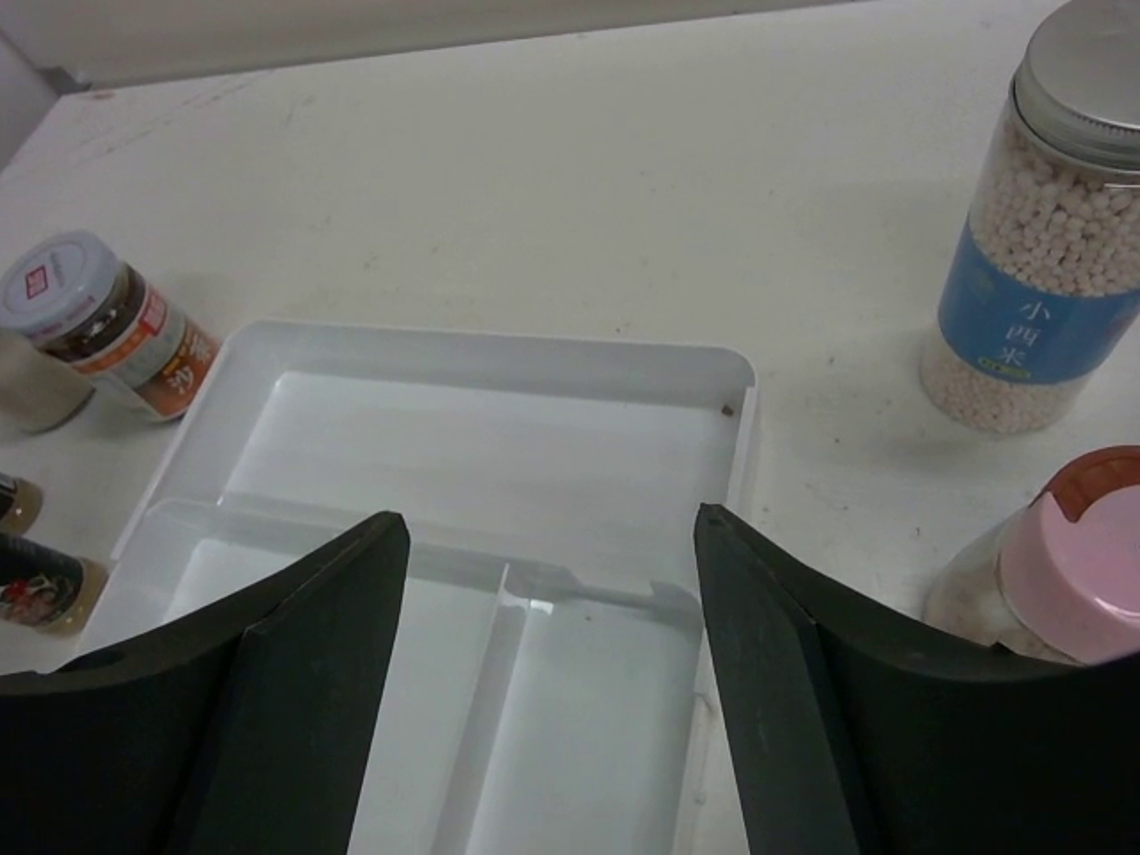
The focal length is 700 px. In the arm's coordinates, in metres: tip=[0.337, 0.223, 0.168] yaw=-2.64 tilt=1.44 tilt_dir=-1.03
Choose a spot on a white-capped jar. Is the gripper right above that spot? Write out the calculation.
White-capped jar: at (77, 301)
Going straight down, the gripper lands at: (658, 676)
Gap right in the image ≈ -0.247 m
Gap up in the image ≈ 0.164 m
Image right, in the arm's axes = (cos(yaw), sin(yaw)) = (cos(-2.64), sin(-2.64)) = (-0.877, -0.481)
Image up, in the arm's axes = (-sin(yaw), cos(yaw)) = (0.481, -0.877)
Move = gap right × image right + gap up × image up = -0.247 × (-0.877, -0.481) + 0.164 × (0.481, -0.877) = (0.296, -0.025) m
New position = tip + move = (0.337, 0.223) + (0.296, -0.025) = (0.633, 0.198) m
Length of the move = √(0.296² + (-0.025)²) = 0.297 m
Lined up (within 0.02 m)? 0.297 ≥ 0.02, so no
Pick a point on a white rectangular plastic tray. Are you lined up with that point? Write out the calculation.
White rectangular plastic tray: at (547, 467)
Going straight down, the gripper lands at: (658, 676)
Gap right in the image ≈ -0.044 m
Gap up in the image ≈ 0.096 m
Image right, in the arm's axes = (cos(yaw), sin(yaw)) = (cos(-2.64), sin(-2.64)) = (-0.877, -0.481)
Image up, in the arm's axes = (-sin(yaw), cos(yaw)) = (0.481, -0.877)
Move = gap right × image right + gap up × image up = -0.044 × (-0.877, -0.481) + 0.096 × (0.481, -0.877) = (0.085, -0.063) m
New position = tip + move = (0.337, 0.223) + (0.085, -0.063) = (0.422, 0.160) m
Length of the move = √(0.085² + (-0.063)²) = 0.106 m
Lined up (within 0.02 m)? 0.106 ≥ 0.02, so no
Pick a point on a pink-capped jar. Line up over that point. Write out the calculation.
Pink-capped jar: at (1046, 586)
Going straight down, the gripper lands at: (658, 676)
Gap right in the image ≈ 0.106 m
Gap up in the image ≈ -0.008 m (as if seen from straight overhead; perspective puts the point's pixel above the landing spot)
Image right, in the arm's axes = (cos(yaw), sin(yaw)) = (cos(-2.64), sin(-2.64)) = (-0.877, -0.481)
Image up, in the arm's axes = (-sin(yaw), cos(yaw)) = (0.481, -0.877)
Move = gap right × image right + gap up × image up = 0.106 × (-0.877, -0.481) + (-0.008) × (0.481, -0.877) = (-0.097, -0.044) m
New position = tip + move = (0.337, 0.223) + (-0.097, -0.044) = (0.240, 0.179) m
Length of the move = √((-0.097)² + (-0.044)²) = 0.107 m
Lined up already (within 0.02 m)? 0.107 ≥ 0.02, so no
